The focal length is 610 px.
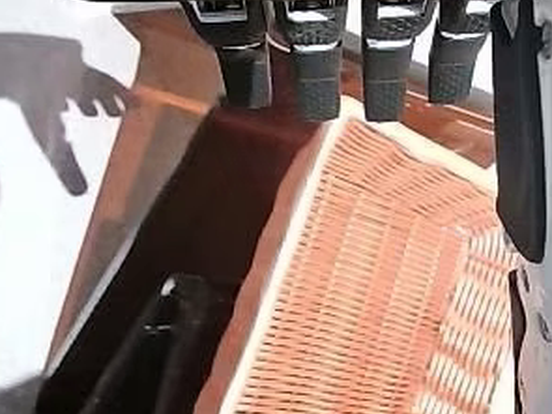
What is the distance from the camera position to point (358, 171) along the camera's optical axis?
1.319ft

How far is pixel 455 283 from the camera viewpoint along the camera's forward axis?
493 mm

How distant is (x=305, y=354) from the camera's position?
0.428m

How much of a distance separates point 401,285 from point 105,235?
35.4 cm

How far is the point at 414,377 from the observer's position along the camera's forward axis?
487 millimetres

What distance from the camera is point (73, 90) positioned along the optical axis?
646mm

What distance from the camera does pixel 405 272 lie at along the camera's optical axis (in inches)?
18.29

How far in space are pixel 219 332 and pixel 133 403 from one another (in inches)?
5.99

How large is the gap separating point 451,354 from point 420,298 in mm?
54

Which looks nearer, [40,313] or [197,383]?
[197,383]

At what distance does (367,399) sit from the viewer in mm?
465

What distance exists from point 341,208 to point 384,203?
39mm

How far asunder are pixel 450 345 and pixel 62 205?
0.412 meters

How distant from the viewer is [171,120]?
27.83 inches

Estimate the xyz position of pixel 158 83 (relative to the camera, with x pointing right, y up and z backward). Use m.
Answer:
(-0.129, 0.140, -0.693)

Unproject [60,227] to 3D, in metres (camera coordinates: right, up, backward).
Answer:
(-0.216, -0.019, -0.657)

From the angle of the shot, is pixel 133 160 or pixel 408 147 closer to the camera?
pixel 408 147

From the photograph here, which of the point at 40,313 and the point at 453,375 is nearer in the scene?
the point at 453,375

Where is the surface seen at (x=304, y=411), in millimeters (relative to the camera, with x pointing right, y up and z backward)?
(22, -141, -433)

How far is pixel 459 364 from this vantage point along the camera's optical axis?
1.565 feet

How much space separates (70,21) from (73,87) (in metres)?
0.067
